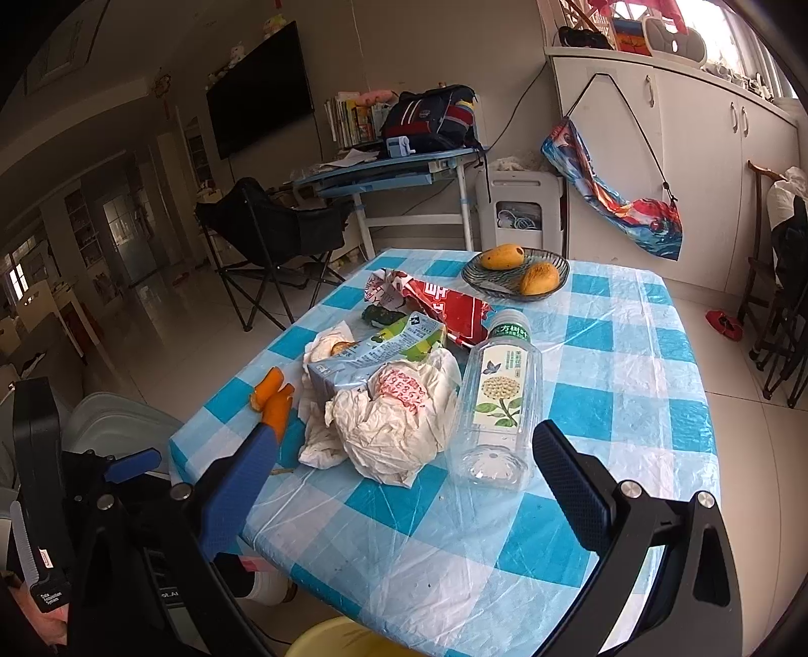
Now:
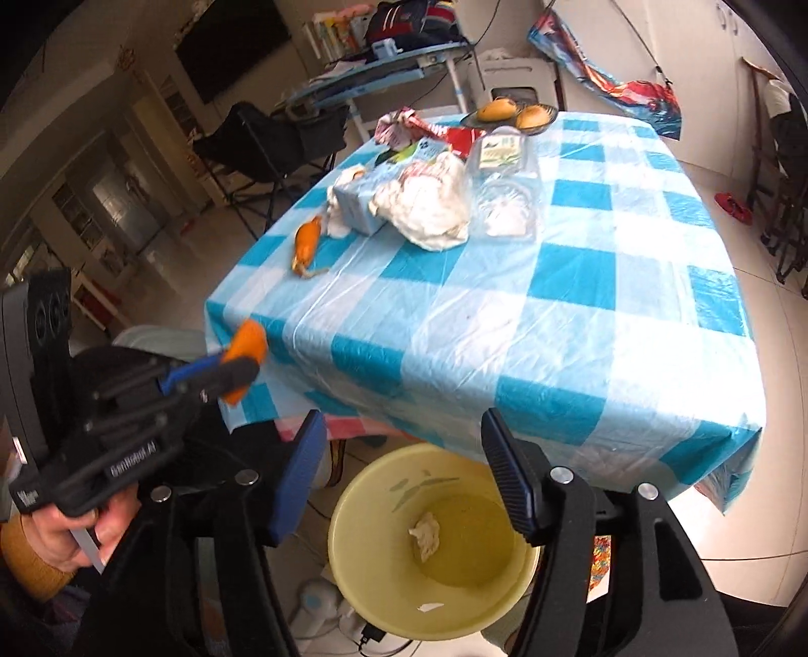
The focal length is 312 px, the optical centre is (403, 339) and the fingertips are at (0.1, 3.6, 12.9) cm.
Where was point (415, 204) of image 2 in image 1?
[376, 441]
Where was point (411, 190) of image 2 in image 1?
[377, 420]
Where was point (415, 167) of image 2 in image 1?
[395, 377]
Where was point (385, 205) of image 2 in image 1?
[345, 430]
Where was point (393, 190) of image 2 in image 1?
[359, 409]
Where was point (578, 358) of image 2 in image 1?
[527, 639]
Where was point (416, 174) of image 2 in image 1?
[392, 394]
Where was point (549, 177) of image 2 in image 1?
[550, 378]
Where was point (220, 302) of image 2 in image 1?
[183, 453]
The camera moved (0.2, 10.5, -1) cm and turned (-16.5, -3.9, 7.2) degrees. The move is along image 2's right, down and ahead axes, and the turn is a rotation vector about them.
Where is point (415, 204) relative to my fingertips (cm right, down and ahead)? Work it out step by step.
In image 1: (376, 441)
Lens distortion: too large to triangulate
Depth: about 20.7 cm
Right of the camera: about 0.8 cm
Down from the camera: about -9.6 cm
From the fingertips = (right, down, depth) - fingertips = (0.8, -9.6, 20.7) - (0.1, 3.6, 12.9) = (0.7, -13.2, 7.8) cm
Between the fingers? no
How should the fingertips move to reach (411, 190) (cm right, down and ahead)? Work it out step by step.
In image 1: (377, 420)
Lens distortion: too large to triangulate
Depth: about 20.8 cm
Right of the camera: about 0.6 cm
Down from the camera: about -10.8 cm
From the fingertips = (right, down, depth) - fingertips = (0.6, -10.8, 20.8) - (0.1, 3.6, 12.9) = (0.5, -14.4, 7.9) cm
Between the fingers? no
